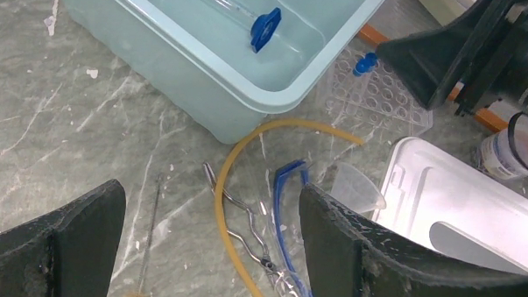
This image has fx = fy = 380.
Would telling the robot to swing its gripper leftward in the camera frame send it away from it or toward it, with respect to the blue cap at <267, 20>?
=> away from it
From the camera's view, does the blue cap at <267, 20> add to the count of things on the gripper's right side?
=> yes
